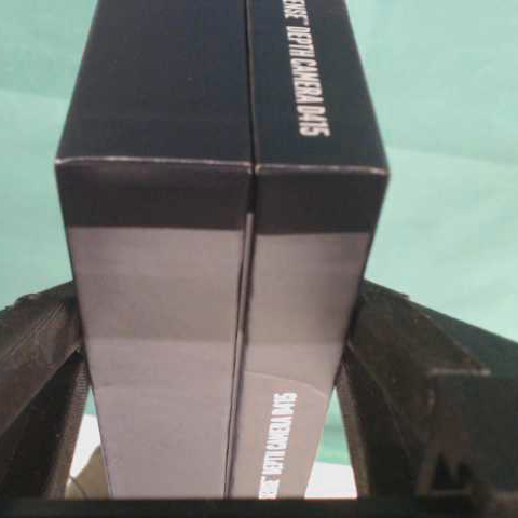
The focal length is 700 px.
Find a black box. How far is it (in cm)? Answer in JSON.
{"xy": [221, 247], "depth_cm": 10.6}
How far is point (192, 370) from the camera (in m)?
0.134
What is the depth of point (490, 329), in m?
0.474
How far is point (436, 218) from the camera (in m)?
0.449
